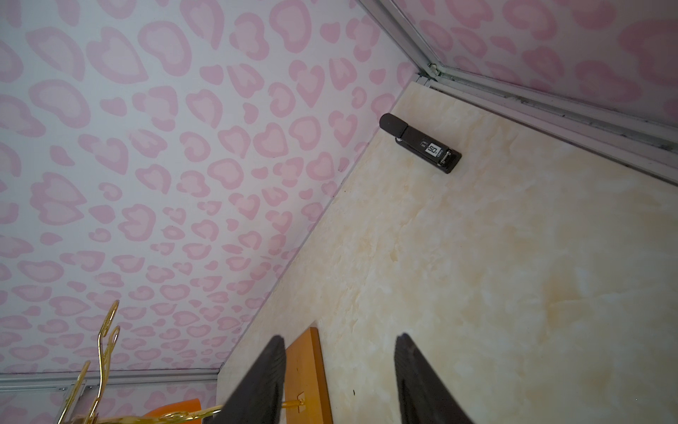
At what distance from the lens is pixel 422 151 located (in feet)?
1.18

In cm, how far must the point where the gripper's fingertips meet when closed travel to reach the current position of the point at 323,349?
42.6

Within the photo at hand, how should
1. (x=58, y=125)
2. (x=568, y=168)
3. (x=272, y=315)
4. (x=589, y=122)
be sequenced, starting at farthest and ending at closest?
(x=272, y=315) > (x=58, y=125) > (x=589, y=122) > (x=568, y=168)

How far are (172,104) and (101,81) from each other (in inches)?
3.87

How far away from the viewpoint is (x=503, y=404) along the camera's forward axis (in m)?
0.24

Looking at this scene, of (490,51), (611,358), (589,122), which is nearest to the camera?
(611,358)

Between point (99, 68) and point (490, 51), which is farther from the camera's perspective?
point (99, 68)

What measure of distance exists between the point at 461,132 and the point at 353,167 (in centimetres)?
27.3

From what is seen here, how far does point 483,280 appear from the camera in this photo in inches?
11.07

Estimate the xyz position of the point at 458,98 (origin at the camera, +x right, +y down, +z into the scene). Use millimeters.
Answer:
(208, -183, 404)

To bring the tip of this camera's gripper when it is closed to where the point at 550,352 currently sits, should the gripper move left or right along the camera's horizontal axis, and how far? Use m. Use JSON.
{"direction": "right", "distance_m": 0.200}

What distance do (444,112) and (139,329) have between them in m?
0.97

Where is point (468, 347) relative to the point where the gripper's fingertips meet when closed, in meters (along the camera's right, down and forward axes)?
(0.153, 0.094, 0.179)

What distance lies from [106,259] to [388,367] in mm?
669

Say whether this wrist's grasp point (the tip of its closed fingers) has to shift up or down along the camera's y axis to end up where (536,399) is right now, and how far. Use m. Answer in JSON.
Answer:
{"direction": "down", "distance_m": 0.110}

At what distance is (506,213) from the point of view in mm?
282

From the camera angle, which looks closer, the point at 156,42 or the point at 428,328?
the point at 428,328

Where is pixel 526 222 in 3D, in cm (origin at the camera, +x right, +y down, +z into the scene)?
(21.1, 1.0, 26.4)

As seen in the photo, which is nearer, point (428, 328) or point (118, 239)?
point (428, 328)

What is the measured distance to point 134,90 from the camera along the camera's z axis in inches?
16.02

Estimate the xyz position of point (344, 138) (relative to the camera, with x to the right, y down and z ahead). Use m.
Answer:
(0.017, -0.165, 0.558)

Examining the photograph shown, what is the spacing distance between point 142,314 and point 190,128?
1.836 feet

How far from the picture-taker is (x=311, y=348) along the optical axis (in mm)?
466

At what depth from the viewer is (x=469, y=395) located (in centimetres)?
26.0

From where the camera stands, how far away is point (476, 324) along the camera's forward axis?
27.4 centimetres

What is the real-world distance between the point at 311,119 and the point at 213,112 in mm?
192

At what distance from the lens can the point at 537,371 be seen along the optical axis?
0.22 meters
